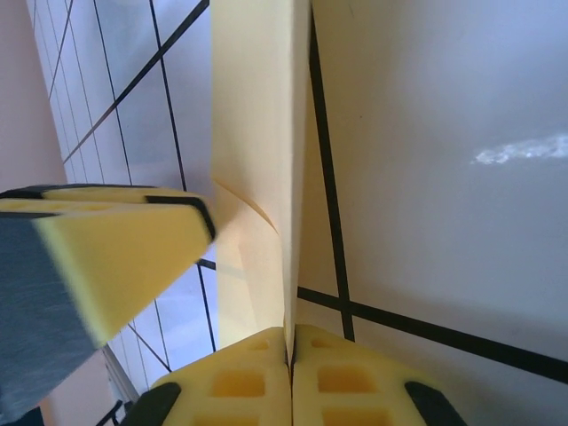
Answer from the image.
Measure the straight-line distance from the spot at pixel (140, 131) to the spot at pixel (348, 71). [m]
0.165
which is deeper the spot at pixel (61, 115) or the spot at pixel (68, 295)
spot at pixel (61, 115)
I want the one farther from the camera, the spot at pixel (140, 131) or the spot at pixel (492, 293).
spot at pixel (140, 131)
